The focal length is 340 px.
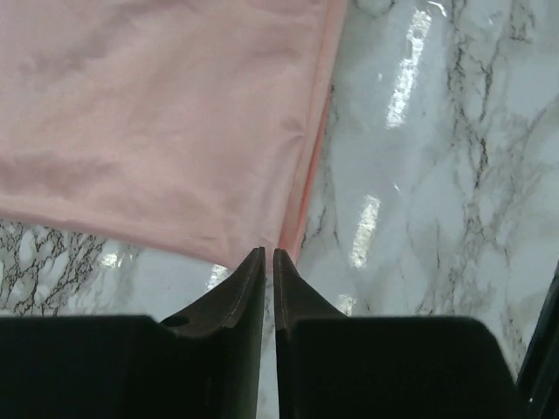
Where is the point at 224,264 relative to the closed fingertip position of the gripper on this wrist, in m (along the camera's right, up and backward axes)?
(-0.030, -0.014, -0.069)

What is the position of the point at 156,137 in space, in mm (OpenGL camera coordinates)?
(-77, 47, -209)

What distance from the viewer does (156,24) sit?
201 mm

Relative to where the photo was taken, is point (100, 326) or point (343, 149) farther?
point (343, 149)

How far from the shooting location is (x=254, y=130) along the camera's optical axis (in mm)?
209

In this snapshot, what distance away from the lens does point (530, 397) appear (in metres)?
0.229

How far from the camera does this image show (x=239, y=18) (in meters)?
0.201

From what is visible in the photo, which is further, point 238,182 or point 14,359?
point 238,182

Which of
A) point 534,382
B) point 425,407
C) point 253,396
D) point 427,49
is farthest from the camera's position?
point 534,382

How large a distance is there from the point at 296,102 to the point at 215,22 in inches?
2.64

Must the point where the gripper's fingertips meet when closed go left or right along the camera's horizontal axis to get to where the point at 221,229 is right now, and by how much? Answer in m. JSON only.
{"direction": "left", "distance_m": 0.032}

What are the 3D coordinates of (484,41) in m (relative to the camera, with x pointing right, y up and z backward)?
(0.121, 0.103, -0.202)

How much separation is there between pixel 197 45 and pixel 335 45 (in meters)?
0.082

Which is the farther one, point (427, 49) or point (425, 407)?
point (427, 49)

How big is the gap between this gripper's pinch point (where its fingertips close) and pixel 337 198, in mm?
82

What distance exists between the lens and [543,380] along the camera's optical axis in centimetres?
22.8

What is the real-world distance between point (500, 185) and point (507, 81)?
0.063 meters

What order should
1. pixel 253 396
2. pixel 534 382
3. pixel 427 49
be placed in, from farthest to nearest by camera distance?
pixel 534 382
pixel 427 49
pixel 253 396

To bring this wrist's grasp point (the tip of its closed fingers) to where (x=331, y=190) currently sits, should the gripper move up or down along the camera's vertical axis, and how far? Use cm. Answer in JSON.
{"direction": "up", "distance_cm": 3.3}

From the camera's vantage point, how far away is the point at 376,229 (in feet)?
0.711

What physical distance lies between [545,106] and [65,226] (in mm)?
309

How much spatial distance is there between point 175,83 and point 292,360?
8.17 inches

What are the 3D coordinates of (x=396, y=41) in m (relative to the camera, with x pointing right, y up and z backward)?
(0.068, 0.103, -0.202)

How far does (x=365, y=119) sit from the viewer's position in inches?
8.19

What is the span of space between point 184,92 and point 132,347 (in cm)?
20.0

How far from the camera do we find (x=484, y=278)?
220mm

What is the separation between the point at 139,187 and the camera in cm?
21.3
